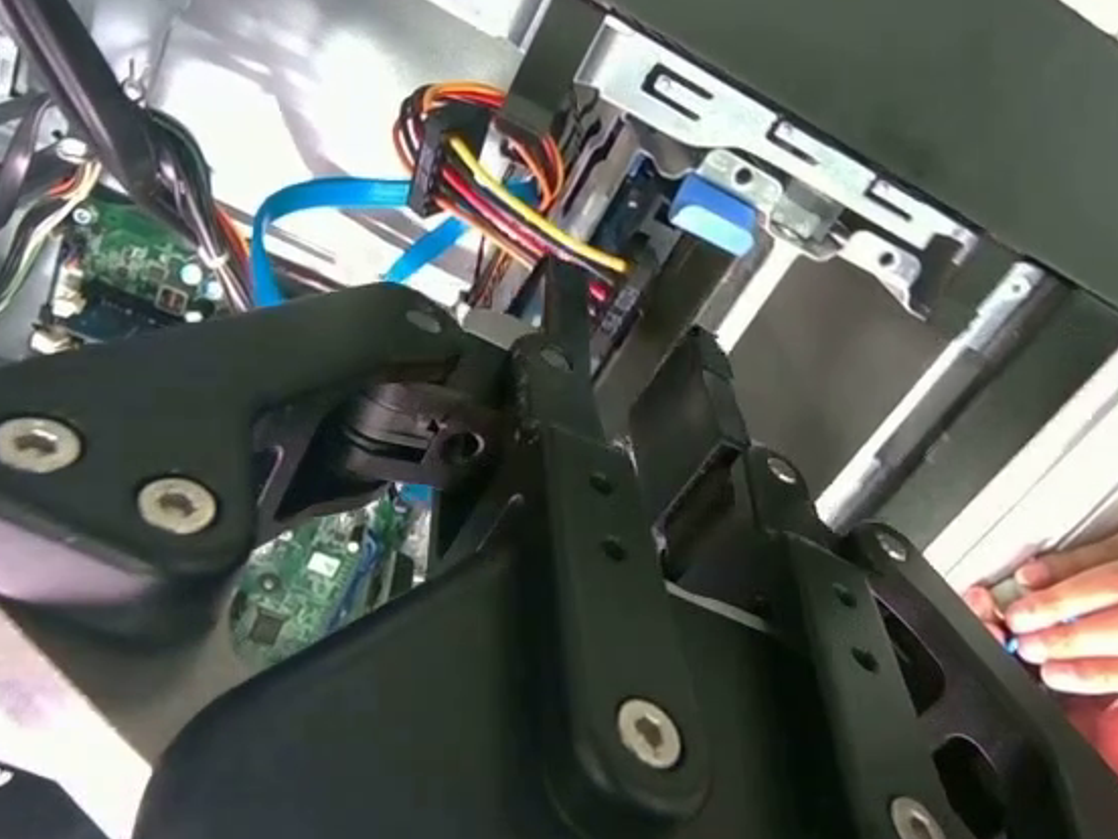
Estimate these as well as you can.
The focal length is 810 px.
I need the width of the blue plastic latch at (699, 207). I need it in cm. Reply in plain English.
Maybe 1.1 cm.
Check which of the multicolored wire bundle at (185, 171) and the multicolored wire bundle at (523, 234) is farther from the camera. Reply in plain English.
My answer is the multicolored wire bundle at (185, 171).
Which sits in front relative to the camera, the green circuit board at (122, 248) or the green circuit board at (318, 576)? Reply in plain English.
Pretty sure it's the green circuit board at (122, 248).
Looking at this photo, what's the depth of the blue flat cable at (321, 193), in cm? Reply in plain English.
I'd say 18.4 cm.
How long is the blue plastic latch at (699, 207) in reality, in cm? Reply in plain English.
I make the blue plastic latch at (699, 207) about 1.7 cm.
